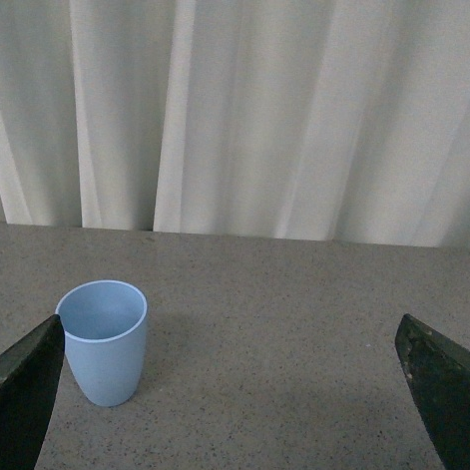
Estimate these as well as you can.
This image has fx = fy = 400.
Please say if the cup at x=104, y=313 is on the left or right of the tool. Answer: left
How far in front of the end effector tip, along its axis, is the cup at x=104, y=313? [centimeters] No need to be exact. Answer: roughly 23 centimeters
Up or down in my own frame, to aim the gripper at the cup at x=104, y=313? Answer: down
